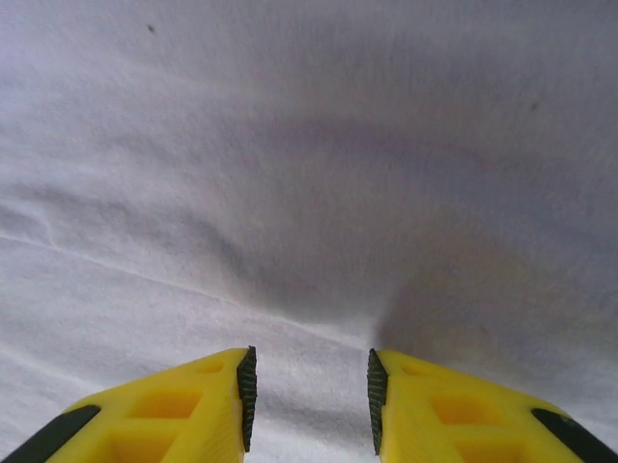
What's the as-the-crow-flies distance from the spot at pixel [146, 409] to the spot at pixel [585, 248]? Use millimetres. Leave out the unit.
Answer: 93
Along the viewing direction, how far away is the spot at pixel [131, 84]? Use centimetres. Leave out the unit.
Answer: 10.0
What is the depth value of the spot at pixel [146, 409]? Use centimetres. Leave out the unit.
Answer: 6.7
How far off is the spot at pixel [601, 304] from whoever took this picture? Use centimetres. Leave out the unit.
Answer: 8.2
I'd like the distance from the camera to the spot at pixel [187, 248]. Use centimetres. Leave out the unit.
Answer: 11.4
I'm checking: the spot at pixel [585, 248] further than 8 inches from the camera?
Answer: No.
